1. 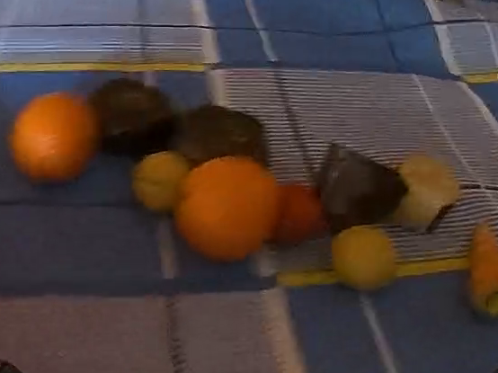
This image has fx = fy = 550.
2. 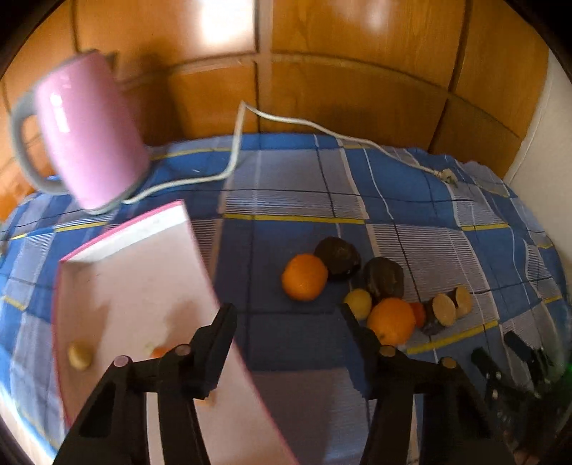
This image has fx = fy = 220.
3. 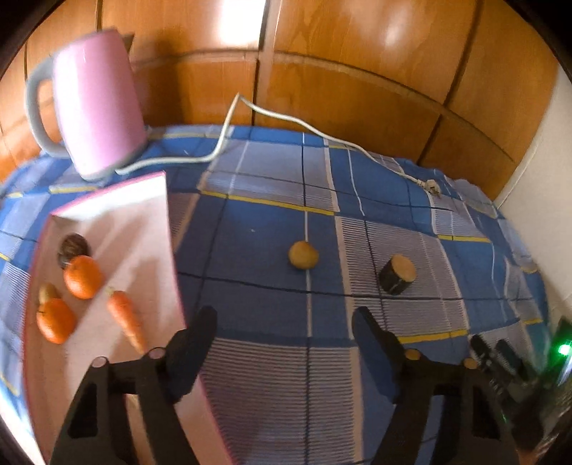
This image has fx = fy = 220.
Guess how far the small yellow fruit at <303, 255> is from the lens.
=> 19.3 cm
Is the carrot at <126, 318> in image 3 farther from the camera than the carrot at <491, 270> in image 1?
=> no
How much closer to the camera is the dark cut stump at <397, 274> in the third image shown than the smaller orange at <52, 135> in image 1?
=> 3.1 cm
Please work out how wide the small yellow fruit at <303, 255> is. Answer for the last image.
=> 2.8 cm
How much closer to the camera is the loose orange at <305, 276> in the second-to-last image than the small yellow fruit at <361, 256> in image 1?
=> 5.0 cm
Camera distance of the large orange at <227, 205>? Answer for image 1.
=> 20.7 cm
